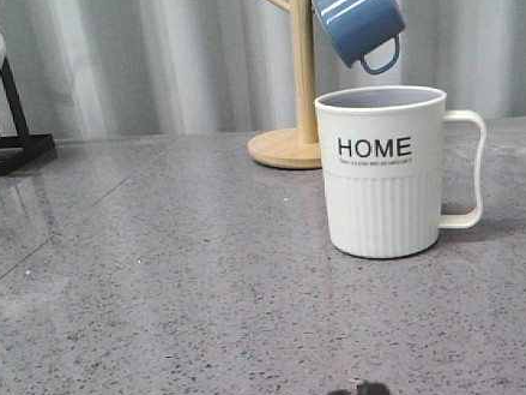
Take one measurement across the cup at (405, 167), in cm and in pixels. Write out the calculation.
Physical size ≈ 11.7 cm
Opposite edges: (396, 85), (415, 252)
Apparent size = √((415 - 396)² + (252 - 85)²) = 168 px
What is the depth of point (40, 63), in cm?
75.8
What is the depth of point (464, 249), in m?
0.397
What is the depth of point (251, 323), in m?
0.323
